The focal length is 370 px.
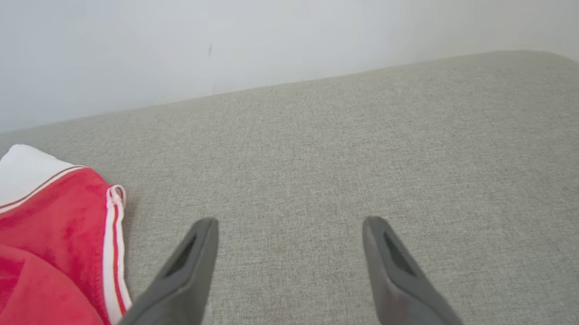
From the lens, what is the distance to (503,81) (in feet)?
1.120

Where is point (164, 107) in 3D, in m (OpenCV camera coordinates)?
(-0.137, -0.060, 0.411)

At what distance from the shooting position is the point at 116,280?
0.695 ft

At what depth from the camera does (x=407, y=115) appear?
308 mm

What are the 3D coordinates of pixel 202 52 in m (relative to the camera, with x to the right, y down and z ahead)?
(-0.125, -0.157, 0.537)

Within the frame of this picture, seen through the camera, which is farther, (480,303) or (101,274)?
(101,274)

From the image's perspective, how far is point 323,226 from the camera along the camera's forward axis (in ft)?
0.736

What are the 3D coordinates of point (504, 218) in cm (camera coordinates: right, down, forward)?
(12.9, 3.3, 21.2)

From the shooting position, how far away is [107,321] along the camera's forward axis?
192 mm

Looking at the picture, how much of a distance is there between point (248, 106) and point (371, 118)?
0.127 m

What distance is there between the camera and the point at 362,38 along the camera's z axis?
1.713ft

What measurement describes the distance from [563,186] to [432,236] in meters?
0.098

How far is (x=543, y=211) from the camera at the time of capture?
21.3 cm

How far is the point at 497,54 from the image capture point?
41.8cm

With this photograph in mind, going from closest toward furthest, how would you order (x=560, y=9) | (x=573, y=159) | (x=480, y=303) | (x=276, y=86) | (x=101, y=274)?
(x=480, y=303) → (x=101, y=274) → (x=573, y=159) → (x=276, y=86) → (x=560, y=9)

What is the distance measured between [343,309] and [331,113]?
0.618ft

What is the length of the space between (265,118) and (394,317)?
0.274m

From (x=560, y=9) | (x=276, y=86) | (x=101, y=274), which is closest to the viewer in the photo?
(x=101, y=274)

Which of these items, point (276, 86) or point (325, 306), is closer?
point (325, 306)

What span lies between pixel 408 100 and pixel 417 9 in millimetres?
234

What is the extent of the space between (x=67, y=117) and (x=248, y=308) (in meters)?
0.553

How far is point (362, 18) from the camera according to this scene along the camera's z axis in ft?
1.659

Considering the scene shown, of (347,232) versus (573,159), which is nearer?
(347,232)
